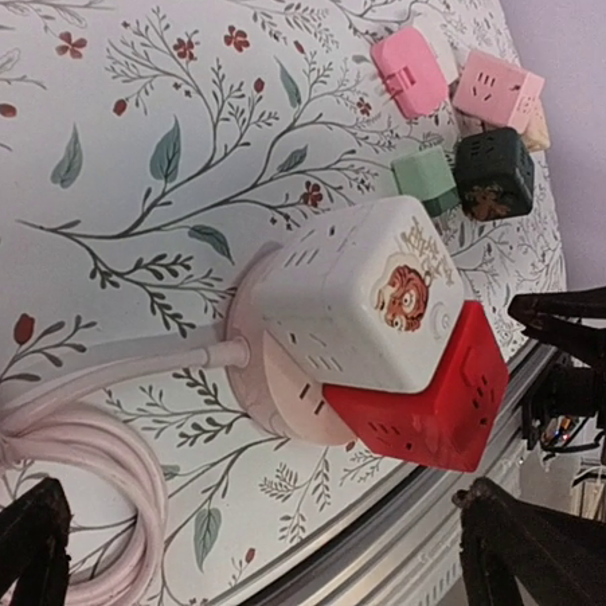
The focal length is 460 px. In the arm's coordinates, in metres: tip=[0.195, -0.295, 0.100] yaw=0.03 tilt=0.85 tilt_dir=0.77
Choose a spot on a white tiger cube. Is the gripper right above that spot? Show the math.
White tiger cube: at (359, 296)
Going straight down, the gripper lands at: (116, 435)
Error right in the image ≈ 0.048 m
Error up in the image ≈ 0.052 m
Image right, in the arm's axes = (cos(yaw), sin(yaw)) = (cos(0.03), sin(0.03)) = (1.000, 0.030)
Image up, in the arm's axes = (-sin(yaw), cos(yaw)) = (-0.030, 1.000)
Move = error right * image right + error up * image up = 0.048 * (1.000, 0.030) + 0.052 * (-0.030, 1.000) = (0.046, 0.053) m
Target = tip + move = (0.195, -0.295) + (0.046, 0.053) = (0.241, -0.242) m
Distance to move = sqrt(0.046^2 + 0.053^2) = 0.070 m
Lined up (within 0.02 m)? 0.070 >= 0.02, so no
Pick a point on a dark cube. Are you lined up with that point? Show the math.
Dark cube: at (493, 172)
Going straight down, the gripper lands at: (116, 435)
Error right in the image ≈ 0.276 m
Error up in the image ≈ 0.158 m
Image right, in the arm's axes = (cos(yaw), sin(yaw)) = (cos(0.03), sin(0.03)) = (1.000, 0.030)
Image up, in the arm's axes = (-sin(yaw), cos(yaw)) = (-0.030, 1.000)
Move = error right * image right + error up * image up = 0.276 * (1.000, 0.030) + 0.158 * (-0.030, 1.000) = (0.271, 0.166) m
Target = tip + move = (0.195, -0.295) + (0.271, 0.166) = (0.466, -0.129) m
Distance to move = sqrt(0.271^2 + 0.166^2) = 0.318 m
Lined up (within 0.02 m)? 0.318 >= 0.02, so no
